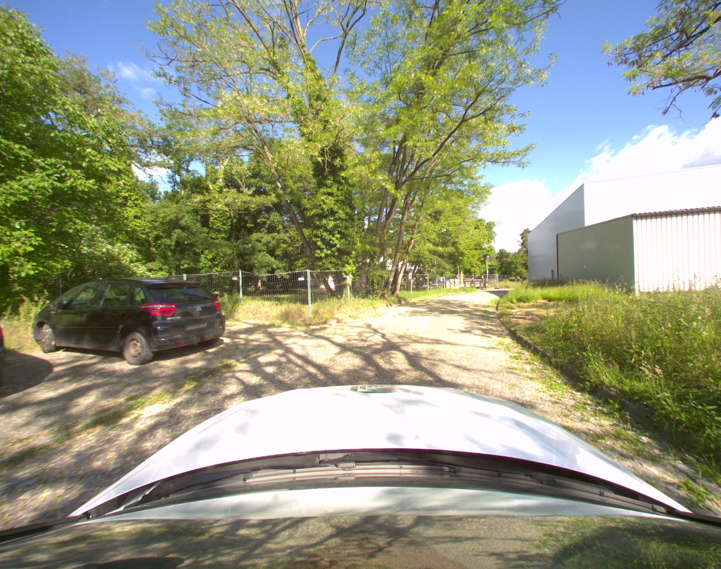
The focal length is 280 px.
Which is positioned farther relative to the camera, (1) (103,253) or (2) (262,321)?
(1) (103,253)

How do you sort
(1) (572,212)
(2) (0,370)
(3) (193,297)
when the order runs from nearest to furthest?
(2) (0,370) < (3) (193,297) < (1) (572,212)

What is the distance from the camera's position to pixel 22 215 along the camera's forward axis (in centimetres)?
970

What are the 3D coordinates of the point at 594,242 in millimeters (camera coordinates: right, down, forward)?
(15796, -2804, 18080)

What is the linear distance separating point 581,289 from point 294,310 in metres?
14.7

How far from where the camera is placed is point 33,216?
10.2m

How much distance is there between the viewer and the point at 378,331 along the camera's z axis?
8522mm

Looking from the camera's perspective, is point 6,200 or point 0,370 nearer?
point 0,370

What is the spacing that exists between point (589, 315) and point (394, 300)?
1262cm

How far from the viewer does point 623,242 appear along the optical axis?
1452 centimetres

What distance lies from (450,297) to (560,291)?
8.71 metres

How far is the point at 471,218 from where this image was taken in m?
24.3

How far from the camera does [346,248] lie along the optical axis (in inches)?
525

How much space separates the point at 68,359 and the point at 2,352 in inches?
108

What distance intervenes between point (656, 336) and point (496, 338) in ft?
12.6

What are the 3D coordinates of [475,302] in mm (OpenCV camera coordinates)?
(7398, 1134, 17611)

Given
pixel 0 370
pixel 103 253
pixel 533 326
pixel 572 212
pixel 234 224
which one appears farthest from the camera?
pixel 572 212

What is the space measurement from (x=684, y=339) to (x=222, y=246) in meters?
27.2

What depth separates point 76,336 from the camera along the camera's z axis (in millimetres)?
5992

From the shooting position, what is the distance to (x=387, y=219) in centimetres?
1473

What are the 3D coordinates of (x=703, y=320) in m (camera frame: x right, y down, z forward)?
(4.53, 0.47, 3.51)

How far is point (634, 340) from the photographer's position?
3.88m

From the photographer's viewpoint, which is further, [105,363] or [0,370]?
[105,363]
